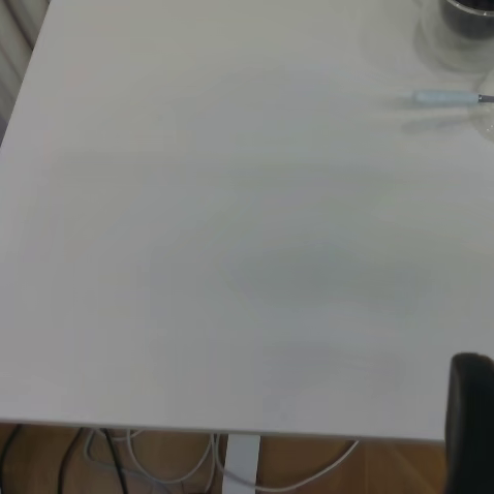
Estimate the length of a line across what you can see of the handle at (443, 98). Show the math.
Actual size ≈ 5.9 cm
Endpoints: (412, 98), (479, 98)
Apparent size = 479 - 412 = 67 px
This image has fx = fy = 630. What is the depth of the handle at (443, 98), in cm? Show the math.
Distance = focal length × actual size / apparent size = 630 × 5.9 / 67 = 55.5 cm
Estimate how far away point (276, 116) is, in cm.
57.0
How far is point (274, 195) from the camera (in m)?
0.536
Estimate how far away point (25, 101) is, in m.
0.579
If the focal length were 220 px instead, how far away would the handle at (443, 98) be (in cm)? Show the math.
Distance = focal length × actual size / apparent size = 220 × 5.9 / 67 = 19.4 cm
